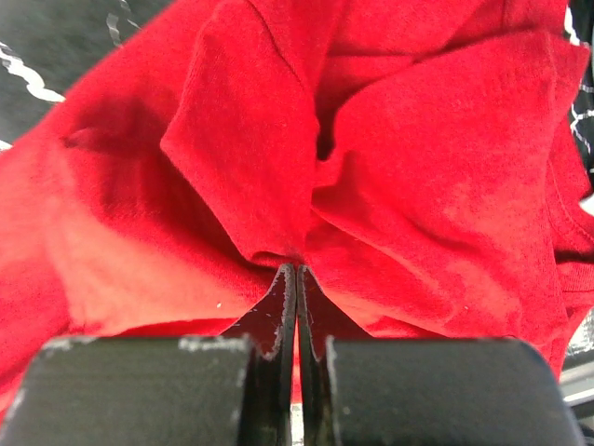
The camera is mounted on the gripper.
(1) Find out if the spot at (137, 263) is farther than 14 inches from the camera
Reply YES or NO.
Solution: NO
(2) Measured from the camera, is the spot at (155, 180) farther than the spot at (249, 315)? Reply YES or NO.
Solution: YES
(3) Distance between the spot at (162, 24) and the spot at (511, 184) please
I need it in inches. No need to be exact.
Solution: 7 inches
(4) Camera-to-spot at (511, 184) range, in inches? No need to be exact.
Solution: 6 inches
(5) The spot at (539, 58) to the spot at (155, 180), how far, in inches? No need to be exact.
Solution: 7 inches
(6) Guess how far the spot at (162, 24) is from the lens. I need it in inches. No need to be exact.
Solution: 6 inches
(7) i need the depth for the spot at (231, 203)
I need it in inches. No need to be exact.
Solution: 6 inches
